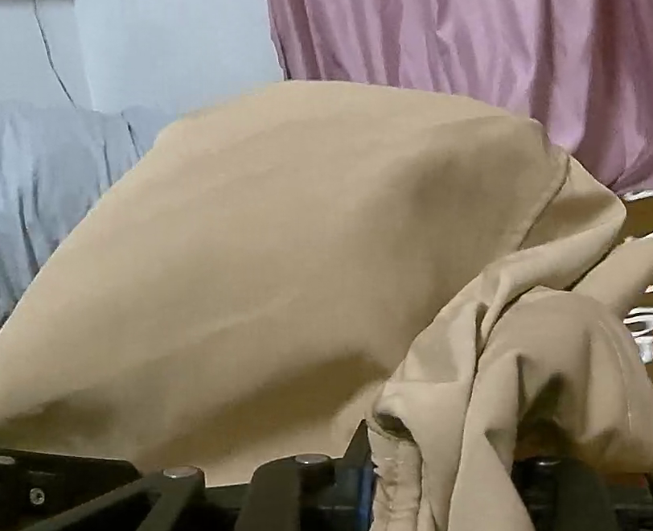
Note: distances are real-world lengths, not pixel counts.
The direct distance between the spot at pixel 560,65 and the spot at pixel 337,64 works out to 0.51 meters.
The vector from the spot at pixel 355,69 to the spot at pixel 39,67 has a length of 1.10 meters.
Comparing the spot at pixel 337,64 and the spot at pixel 39,67, the more distant object is the spot at pixel 39,67.
Measured from the camera, the spot at pixel 369,58 is 1.24 meters away.
